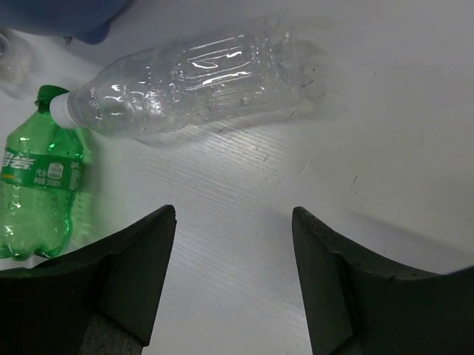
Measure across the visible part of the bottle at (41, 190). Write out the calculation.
True size ≈ 15.6 cm
Opposite edges: (41, 86), (41, 255)
Apparent size = 255 - 86 = 169 px
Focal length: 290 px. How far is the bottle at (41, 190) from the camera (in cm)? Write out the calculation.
Distance = focal length · true size / apparent size = 290 · 15.6 / 169 = 26.8 cm
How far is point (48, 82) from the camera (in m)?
0.303
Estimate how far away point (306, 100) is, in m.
0.226
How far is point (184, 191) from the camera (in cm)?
25.8
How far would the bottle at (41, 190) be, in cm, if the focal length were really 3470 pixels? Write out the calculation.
Distance = focal length · true size / apparent size = 3470 · 15.6 / 169 = 320.3 cm
